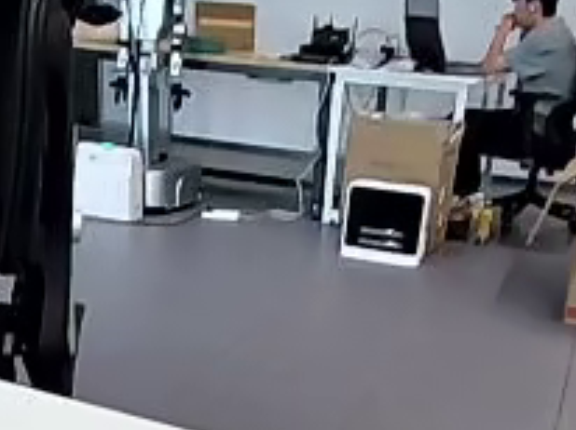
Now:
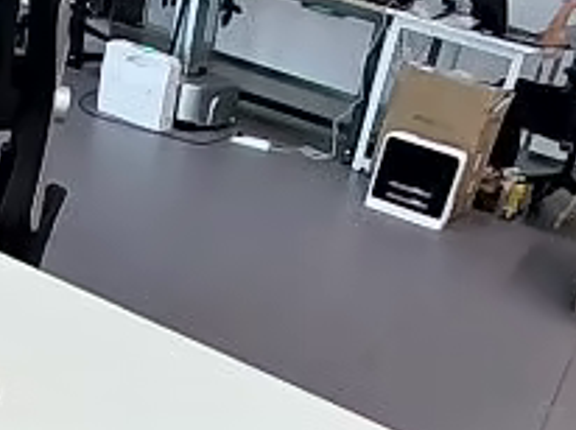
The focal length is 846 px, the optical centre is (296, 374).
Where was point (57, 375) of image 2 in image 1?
out of view
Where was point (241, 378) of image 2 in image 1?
out of view
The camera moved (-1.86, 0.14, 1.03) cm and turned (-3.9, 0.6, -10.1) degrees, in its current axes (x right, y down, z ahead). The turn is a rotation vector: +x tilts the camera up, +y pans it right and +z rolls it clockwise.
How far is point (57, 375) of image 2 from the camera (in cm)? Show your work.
In image 1: out of view, so can't triangulate
Depth by eye ≈ 38.4 cm
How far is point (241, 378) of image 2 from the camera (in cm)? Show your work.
In image 1: out of view, so can't triangulate
Depth by eye ≈ 41.6 cm
